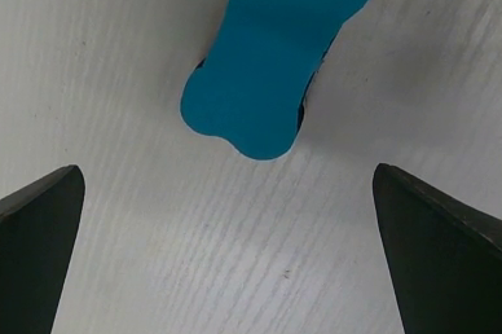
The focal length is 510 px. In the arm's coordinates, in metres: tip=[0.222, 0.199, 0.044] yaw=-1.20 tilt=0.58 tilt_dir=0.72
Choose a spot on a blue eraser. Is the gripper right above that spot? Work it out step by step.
Blue eraser: at (277, 35)
Spot straight below the gripper: (238, 155)
Gap right in the picture ~ 0.012 m
Gap up in the picture ~ 0.039 m
Picture right, in the arm's axes = (cos(yaw), sin(yaw)) = (cos(-1.20), sin(-1.20)) = (0.362, -0.932)
Picture up, in the arm's axes = (-sin(yaw), cos(yaw)) = (0.932, 0.362)
Move = gap right * picture right + gap up * picture up = 0.012 * (0.362, -0.932) + 0.039 * (0.932, 0.362) = (0.041, 0.003) m
Target = tip + move = (0.222, 0.199) + (0.041, 0.003) = (0.263, 0.202) m
Distance to move = sqrt(0.041**2 + 0.003**2) = 0.041 m
Lined up (within 0.02 m)? 0.041 >= 0.02, so no
